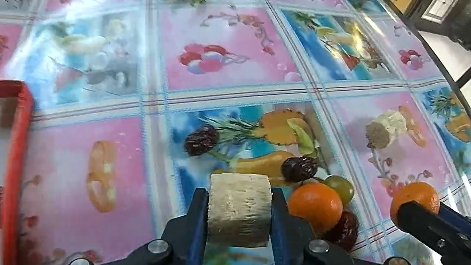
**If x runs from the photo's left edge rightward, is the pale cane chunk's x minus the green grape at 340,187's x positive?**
No.

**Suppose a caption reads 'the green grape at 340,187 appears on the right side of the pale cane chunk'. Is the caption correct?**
Yes.

